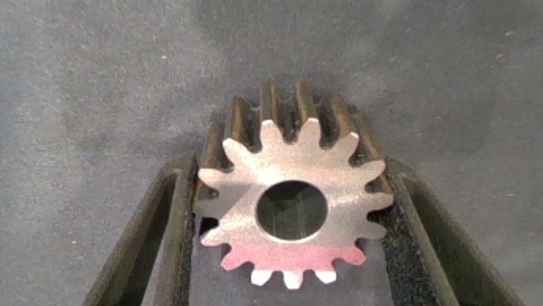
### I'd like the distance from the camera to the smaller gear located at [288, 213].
12.1 cm

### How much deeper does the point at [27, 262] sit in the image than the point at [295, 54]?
2.3 cm

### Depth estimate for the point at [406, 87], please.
12.9 cm

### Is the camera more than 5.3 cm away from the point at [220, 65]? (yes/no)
Yes

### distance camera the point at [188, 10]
11.8 cm

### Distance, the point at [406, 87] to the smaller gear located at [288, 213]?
4.3 cm

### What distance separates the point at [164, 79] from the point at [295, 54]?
3.2 cm

